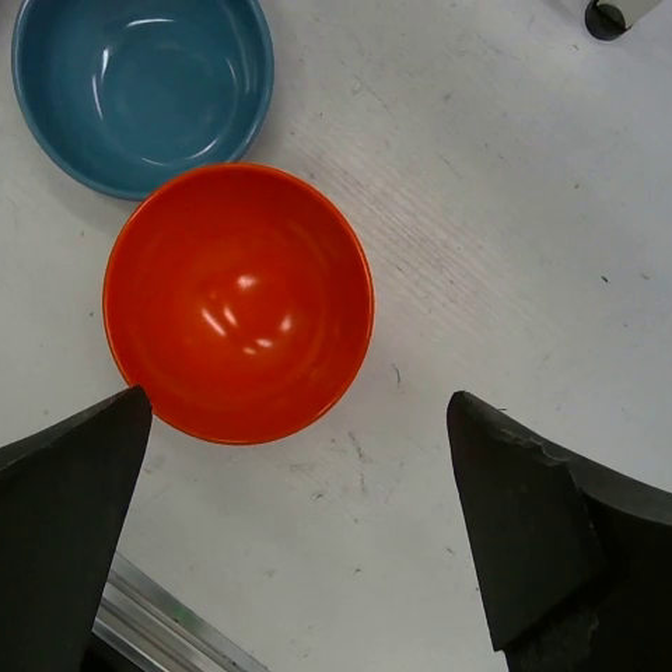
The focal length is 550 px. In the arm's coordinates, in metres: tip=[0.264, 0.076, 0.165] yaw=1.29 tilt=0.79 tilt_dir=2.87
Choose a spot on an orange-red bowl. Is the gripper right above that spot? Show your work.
Orange-red bowl: pixel (240, 301)
Going straight down, the gripper lands at: (308, 356)
Gap right in the image ≈ -0.033 m
Gap up in the image ≈ 0.025 m
Image right, in the arm's axes = (cos(yaw), sin(yaw)) = (cos(1.29), sin(1.29)) = (0.277, 0.961)
Image up, in the arm's axes = (-sin(yaw), cos(yaw)) = (-0.961, 0.277)
Move = gap right × image right + gap up × image up = -0.033 × (0.277, 0.961) + 0.025 × (-0.961, 0.277) = (-0.033, -0.025) m
Target = tip + move = (0.264, 0.076) + (-0.033, -0.025) = (0.231, 0.051) m
Distance to move = √((-0.033)² + (-0.025)²) = 0.041 m
Lined up (within 0.02 m)? 0.041 ≥ 0.02, so no
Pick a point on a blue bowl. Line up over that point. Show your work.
Blue bowl: pixel (140, 91)
Going straight down, the gripper lands at: (308, 356)
Gap right in the image ≈ -0.086 m
Gap up in the image ≈ 0.130 m
Image right, in the arm's axes = (cos(yaw), sin(yaw)) = (cos(1.29), sin(1.29)) = (0.277, 0.961)
Image up, in the arm's axes = (-sin(yaw), cos(yaw)) = (-0.961, 0.277)
Move = gap right × image right + gap up × image up = -0.086 × (0.277, 0.961) + 0.130 × (-0.961, 0.277) = (-0.149, -0.047) m
Target = tip + move = (0.264, 0.076) + (-0.149, -0.047) = (0.115, 0.029) m
Distance to move = √((-0.149)² + (-0.047)²) = 0.156 m
Lined up before the move (within 0.02 m)? 0.156 ≥ 0.02, so no
